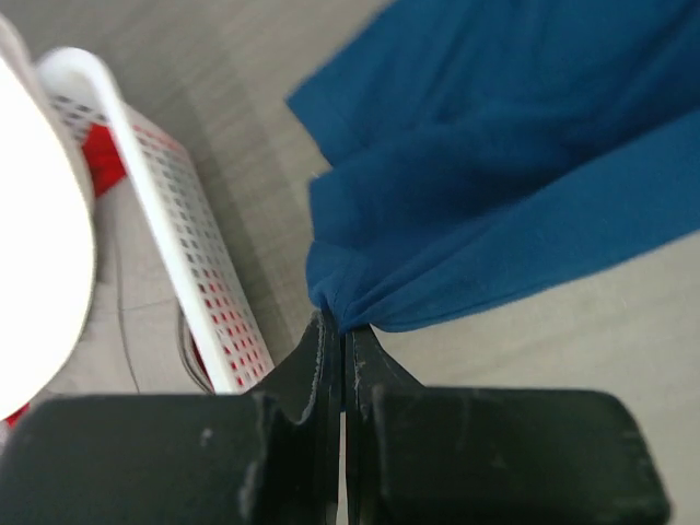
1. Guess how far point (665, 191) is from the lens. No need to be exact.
21 cm
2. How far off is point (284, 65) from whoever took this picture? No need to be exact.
32 cm
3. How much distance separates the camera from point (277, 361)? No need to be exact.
35 cm
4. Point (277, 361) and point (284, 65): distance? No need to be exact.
23 cm
